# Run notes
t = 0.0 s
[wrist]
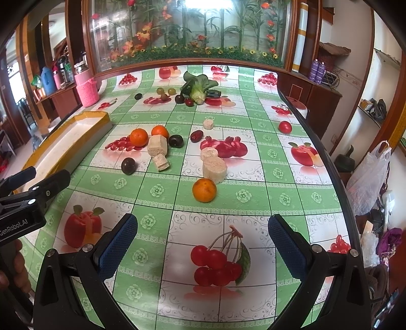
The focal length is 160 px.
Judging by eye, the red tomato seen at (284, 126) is 31.0 centimetres from the camera.
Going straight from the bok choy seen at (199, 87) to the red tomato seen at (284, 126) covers 24.7 centimetres.
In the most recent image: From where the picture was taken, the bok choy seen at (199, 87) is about 39.0 centimetres away.
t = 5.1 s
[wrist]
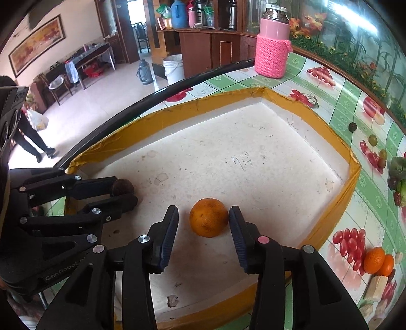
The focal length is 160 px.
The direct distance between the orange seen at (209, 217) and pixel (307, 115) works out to 17.6 centimetres.
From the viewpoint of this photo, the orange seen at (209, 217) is 11.1 centimetres away.
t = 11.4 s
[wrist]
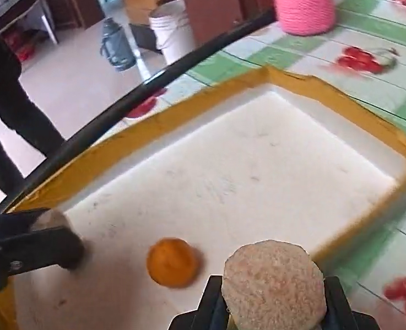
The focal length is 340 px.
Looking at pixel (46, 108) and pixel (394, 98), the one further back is pixel (46, 108).
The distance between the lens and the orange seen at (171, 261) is 20.0 centimetres.
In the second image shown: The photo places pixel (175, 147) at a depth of 18.2 centimetres.
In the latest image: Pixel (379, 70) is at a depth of 31.8 centimetres.
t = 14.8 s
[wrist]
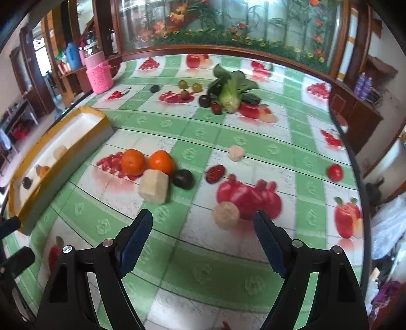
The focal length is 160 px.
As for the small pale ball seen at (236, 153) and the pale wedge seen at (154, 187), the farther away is the small pale ball.
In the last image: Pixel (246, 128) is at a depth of 26.5 centimetres.
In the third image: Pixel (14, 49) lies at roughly 342.9 centimetres from the camera.
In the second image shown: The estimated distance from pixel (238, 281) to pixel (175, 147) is 15.6 centimetres.
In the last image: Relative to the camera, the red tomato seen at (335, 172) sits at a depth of 18.5 centimetres.
